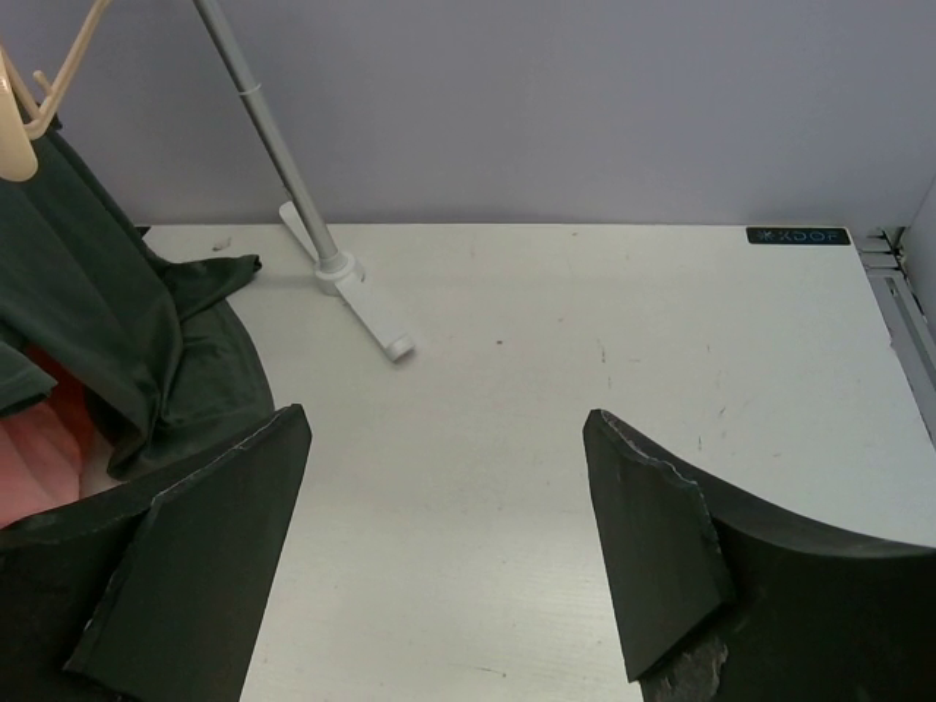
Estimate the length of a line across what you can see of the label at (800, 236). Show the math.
Real size ≈ 11.0 cm
Endpoints: (748, 236), (847, 236)
Apparent size = 847 - 748 = 99 px
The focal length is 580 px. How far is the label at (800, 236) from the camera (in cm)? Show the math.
Distance = focal length · real size / apparent size = 580 · 11.0 / 99 = 64.4 cm
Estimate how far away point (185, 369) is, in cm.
66.5
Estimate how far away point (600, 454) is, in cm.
13.6
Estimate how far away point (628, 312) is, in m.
0.632
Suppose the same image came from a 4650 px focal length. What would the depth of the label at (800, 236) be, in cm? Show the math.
Distance = focal length · real size / apparent size = 4650 · 11.0 / 99 = 516.7 cm
